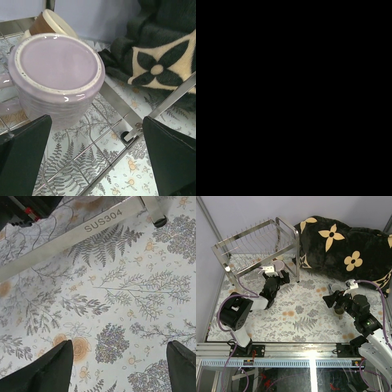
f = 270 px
point [0, 381] ↔ the cloth at [126, 281] distance ... 35.7 cm
the cloth at [126, 281] farther than point [0, 381] by ... 34.5 cm
farther from viewpoint point [157, 299] vs point [67, 258] ... Point [67, 258]
foreground pick, point [14, 257] vs point [107, 243] ... Point [107, 243]
viewer distance to point [63, 353] ... 12.8 cm
lens-to-point [177, 331] distance ... 35.2 cm
Distance (point [157, 299], point [177, 331]) ... 6.0 cm
